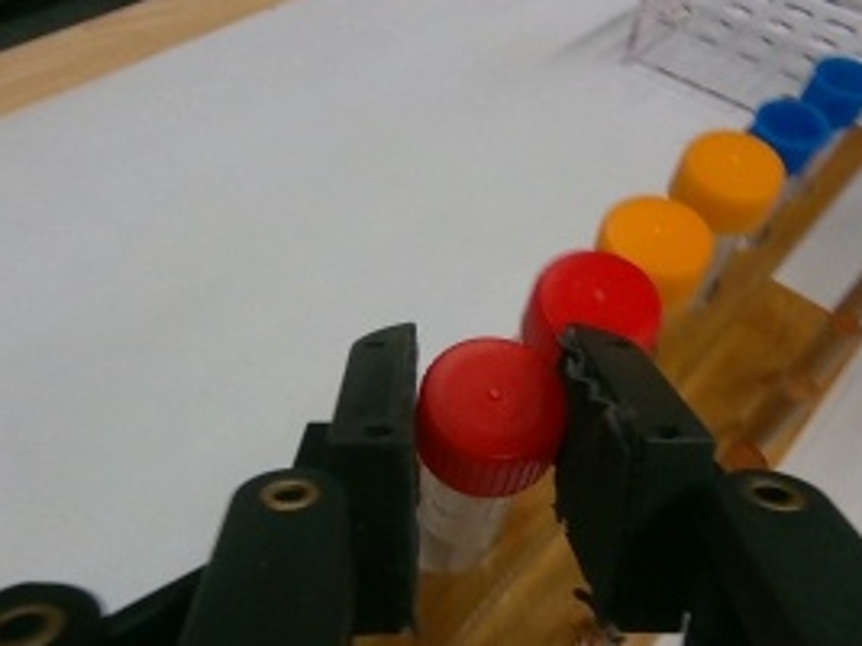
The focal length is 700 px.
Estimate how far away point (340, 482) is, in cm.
7.4
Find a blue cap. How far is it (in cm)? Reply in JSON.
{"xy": [844, 85], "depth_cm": 17.2}
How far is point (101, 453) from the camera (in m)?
0.24
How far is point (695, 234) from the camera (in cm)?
12.8
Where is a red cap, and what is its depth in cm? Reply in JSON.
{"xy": [492, 398], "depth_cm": 8.8}
